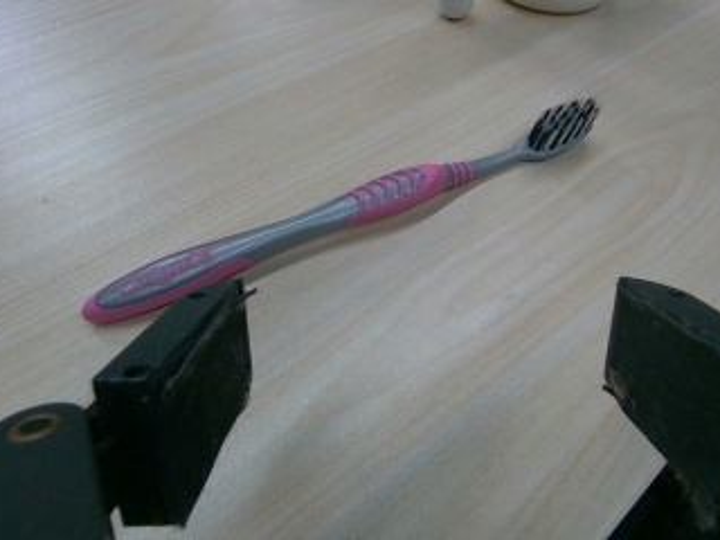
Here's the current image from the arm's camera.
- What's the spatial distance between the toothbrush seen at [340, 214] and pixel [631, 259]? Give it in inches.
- About 3.8 in.
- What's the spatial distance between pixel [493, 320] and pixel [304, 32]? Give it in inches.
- About 6.7 in.
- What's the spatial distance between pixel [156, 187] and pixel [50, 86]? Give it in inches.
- About 3.2 in.
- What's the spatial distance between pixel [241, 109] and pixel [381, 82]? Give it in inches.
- About 2.4 in.
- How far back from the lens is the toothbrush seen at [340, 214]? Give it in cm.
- About 15.9 cm.
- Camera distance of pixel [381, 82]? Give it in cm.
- About 21.2 cm.
